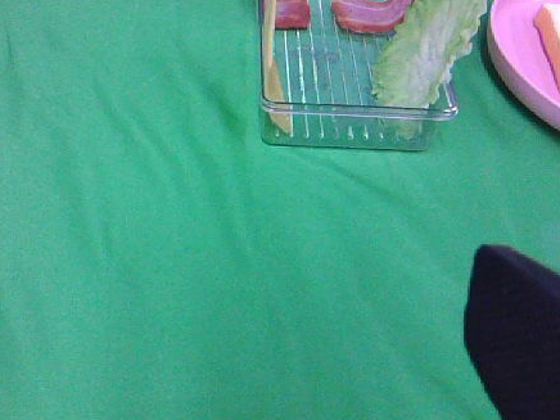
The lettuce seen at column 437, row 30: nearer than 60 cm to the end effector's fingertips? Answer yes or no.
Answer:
yes
